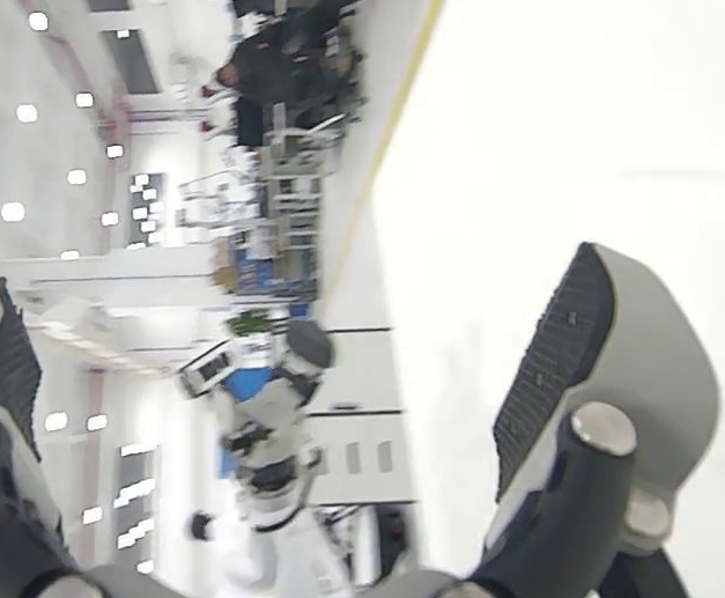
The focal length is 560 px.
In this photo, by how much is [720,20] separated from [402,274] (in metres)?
0.53

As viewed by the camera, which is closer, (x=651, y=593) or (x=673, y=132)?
(x=651, y=593)

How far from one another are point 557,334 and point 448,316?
1.632 feet

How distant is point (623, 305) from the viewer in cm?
9.5

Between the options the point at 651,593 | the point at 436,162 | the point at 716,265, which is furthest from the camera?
the point at 436,162

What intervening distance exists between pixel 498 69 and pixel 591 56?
0.12m

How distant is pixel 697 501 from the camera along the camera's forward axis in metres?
0.28

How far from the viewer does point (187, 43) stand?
544.0 centimetres

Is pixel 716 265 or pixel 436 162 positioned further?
pixel 436 162

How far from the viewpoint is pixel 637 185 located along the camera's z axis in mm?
298

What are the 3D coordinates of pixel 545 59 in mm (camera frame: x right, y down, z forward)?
(116, -150, 366)

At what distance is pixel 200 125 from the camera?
5935 millimetres

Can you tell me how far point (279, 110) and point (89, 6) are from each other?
105.93 inches

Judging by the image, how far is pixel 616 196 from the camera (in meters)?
0.32

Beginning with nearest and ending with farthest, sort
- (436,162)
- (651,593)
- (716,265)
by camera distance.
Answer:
(651,593)
(716,265)
(436,162)

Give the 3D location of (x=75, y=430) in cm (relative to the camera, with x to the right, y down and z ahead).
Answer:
(-330.8, 159.5, 615.6)

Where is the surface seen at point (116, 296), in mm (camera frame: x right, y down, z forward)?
(-2351, 4, 5129)

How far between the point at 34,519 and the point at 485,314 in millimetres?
458

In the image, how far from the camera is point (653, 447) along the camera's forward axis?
8.9 centimetres

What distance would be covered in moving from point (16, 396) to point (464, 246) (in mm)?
472

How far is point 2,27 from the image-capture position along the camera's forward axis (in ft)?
14.40

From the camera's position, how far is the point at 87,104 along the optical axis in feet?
18.65
